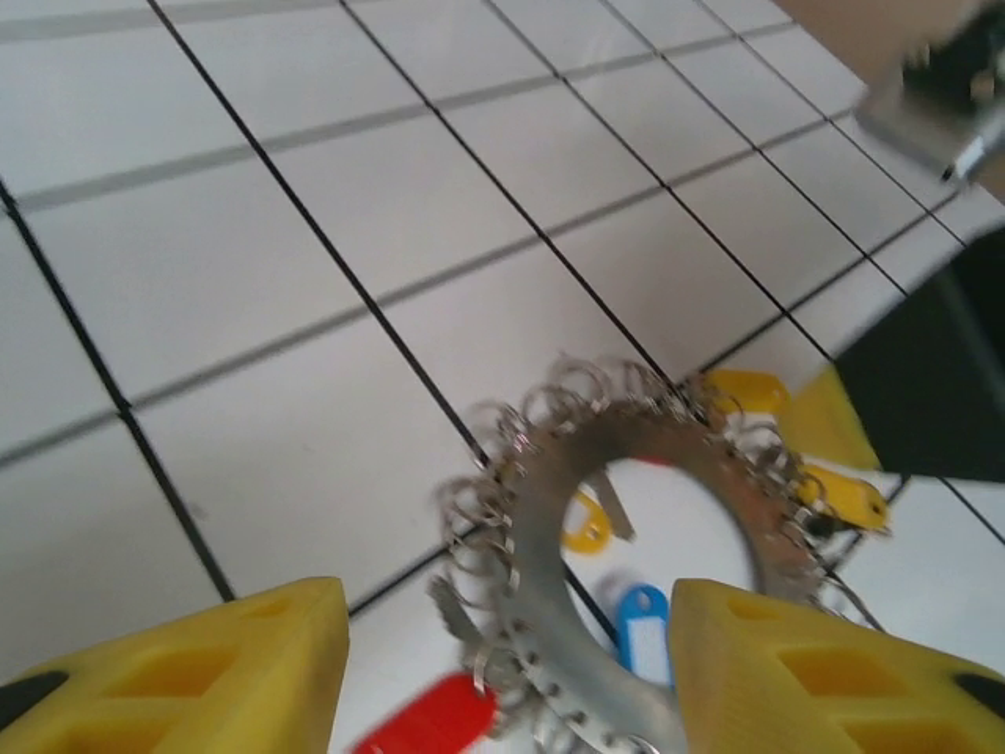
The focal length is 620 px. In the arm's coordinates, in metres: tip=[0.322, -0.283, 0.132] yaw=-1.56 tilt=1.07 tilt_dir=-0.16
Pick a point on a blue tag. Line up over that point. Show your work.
Blue tag: at (644, 608)
Going straight down, the gripper lands at: (386, 696)
Gap right in the picture ≈ 0.087 m
Gap up in the picture ≈ 0.031 m
Picture right, in the arm's axes = (cos(yaw), sin(yaw)) = (cos(-1.56), sin(-1.56)) = (0.011, -1.000)
Picture up, in the arm's axes = (-sin(yaw), cos(yaw)) = (1.000, 0.011)
Move = gap right × picture right + gap up × picture up = 0.087 × (0.011, -1.000) + 0.031 × (1.000, 0.011) = (0.032, -0.087) m
Target = tip + move = (0.322, -0.283) + (0.032, -0.087) = (0.354, -0.370) m
Length of the move = √(0.032² + (-0.087)²) = 0.093 m
Lined up to begin with (within 0.02 m)? 0.093 ≥ 0.02, so no
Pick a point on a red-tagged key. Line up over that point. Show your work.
Red-tagged key: at (448, 718)
Going straight down, the gripper lands at: (386, 696)
Gap right in the picture ≈ 0.019 m
Gap up in the picture ≈ -0.005 m
Picture right, in the arm's axes = (cos(yaw), sin(yaw)) = (cos(-1.56), sin(-1.56)) = (0.011, -1.000)
Picture up, in the arm's axes = (-sin(yaw), cos(yaw)) = (1.000, 0.011)
Move = gap right × picture right + gap up × picture up = 0.019 × (0.011, -1.000) + (-0.005) × (1.000, 0.011) = (-0.005, -0.019) m
Target = tip + move = (0.322, -0.283) + (-0.005, -0.019) = (0.317, -0.302) m
Length of the move = √((-0.005)² + (-0.019)²) = 0.01965 m
Lined up to begin with (within 0.02 m)? 0.01965 < 0.02, so yes
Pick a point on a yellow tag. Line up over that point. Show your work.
Yellow tag: at (591, 534)
Going straight down, the gripper lands at: (386, 696)
Gap right in the picture ≈ 0.072 m
Gap up in the picture ≈ 0.059 m
Picture right, in the arm's axes = (cos(yaw), sin(yaw)) = (cos(-1.56), sin(-1.56)) = (0.011, -1.000)
Picture up, in the arm's axes = (-sin(yaw), cos(yaw)) = (1.000, 0.011)
Move = gap right × picture right + gap up × picture up = 0.072 × (0.011, -1.000) + 0.059 × (1.000, 0.011) = (0.060, -0.071) m
Target = tip + move = (0.322, -0.283) + (0.060, -0.071) = (0.382, -0.354) m
Length of the move = √(0.060² + (-0.071)²) = 0.093 m
Lined up to begin with (within 0.02 m)? 0.093 ≥ 0.02, so no
